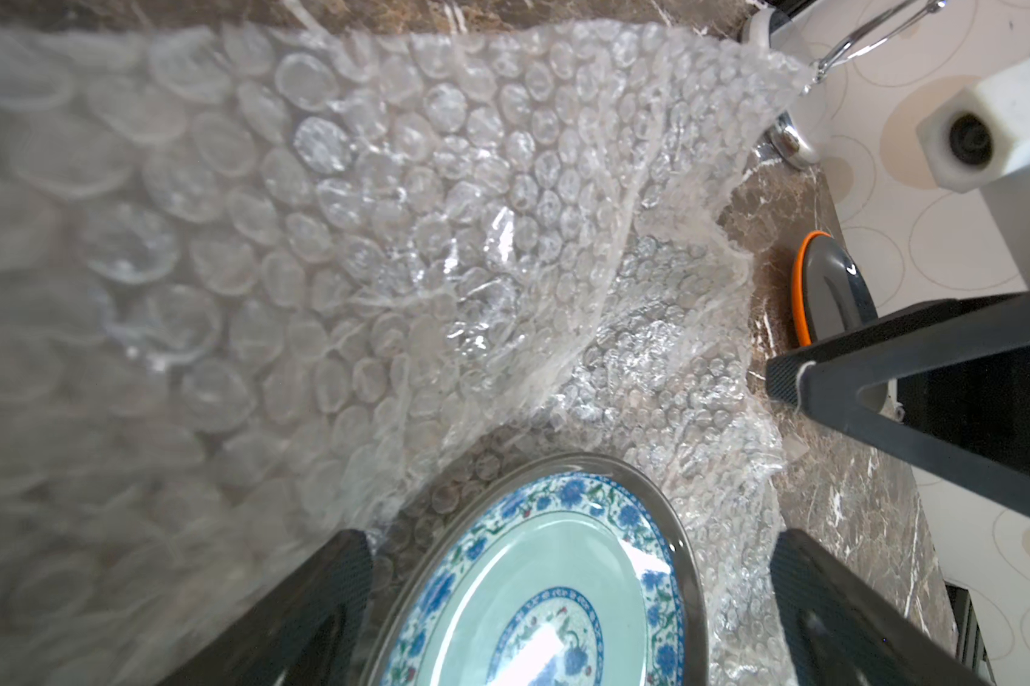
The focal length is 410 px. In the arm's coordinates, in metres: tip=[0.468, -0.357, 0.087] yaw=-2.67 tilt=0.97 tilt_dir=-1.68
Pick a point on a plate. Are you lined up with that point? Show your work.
Plate: pixel (555, 593)
Going straight down, the gripper lands at: (464, 521)
Offset right in the picture ≈ 0.044 m
Offset up in the picture ≈ -0.029 m
Picture right, in the arm's axes = (cos(yaw), sin(yaw)) = (cos(-2.67), sin(-2.67)) = (-0.891, -0.454)
Picture up, in the arm's axes = (-sin(yaw), cos(yaw)) = (0.454, -0.891)
Move = offset right * picture right + offset up * picture up = 0.044 * (-0.891, -0.454) + (-0.029) * (0.454, -0.891) = (-0.052, 0.006) m
New position = tip + move = (0.468, -0.357) + (-0.052, 0.006) = (0.416, -0.351) m
Distance to move = sqrt((-0.052)^2 + 0.006^2) = 0.052 m
Lined up (within 0.02 m)? 0.052 >= 0.02, so no
